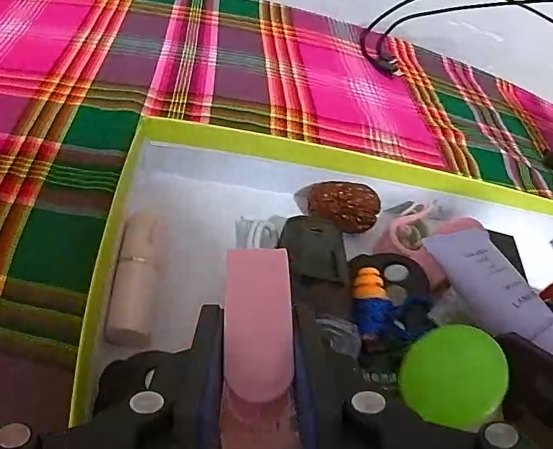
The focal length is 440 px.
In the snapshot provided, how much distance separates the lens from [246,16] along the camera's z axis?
353 mm

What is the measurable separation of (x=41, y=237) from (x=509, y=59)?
652mm

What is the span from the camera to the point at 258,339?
0.362ft

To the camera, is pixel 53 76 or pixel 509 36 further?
pixel 509 36

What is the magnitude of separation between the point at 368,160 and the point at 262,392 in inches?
5.30

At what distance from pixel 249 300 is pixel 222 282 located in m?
0.064

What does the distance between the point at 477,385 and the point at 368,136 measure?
197mm

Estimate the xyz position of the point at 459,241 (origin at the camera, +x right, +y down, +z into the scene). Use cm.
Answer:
(7.0, 0.7, 15.7)

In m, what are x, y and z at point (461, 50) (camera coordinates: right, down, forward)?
(0.266, -0.244, 0.550)

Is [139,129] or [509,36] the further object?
[509,36]

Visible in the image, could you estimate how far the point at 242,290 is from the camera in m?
0.118

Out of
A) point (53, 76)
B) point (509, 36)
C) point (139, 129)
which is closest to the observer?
point (139, 129)

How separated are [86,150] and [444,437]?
199mm

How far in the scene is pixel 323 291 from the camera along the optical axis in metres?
0.149

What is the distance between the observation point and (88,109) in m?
0.224

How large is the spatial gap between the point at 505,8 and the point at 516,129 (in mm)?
259

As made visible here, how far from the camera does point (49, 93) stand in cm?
22.5

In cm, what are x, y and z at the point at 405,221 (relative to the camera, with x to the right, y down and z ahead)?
(6.2, -0.1, 20.5)

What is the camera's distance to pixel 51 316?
14.8cm

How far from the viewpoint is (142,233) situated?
16.2 centimetres

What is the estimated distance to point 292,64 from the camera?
1.034 ft

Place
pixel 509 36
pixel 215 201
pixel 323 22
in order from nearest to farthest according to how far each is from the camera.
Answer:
pixel 215 201 → pixel 323 22 → pixel 509 36

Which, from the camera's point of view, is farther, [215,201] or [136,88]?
[136,88]
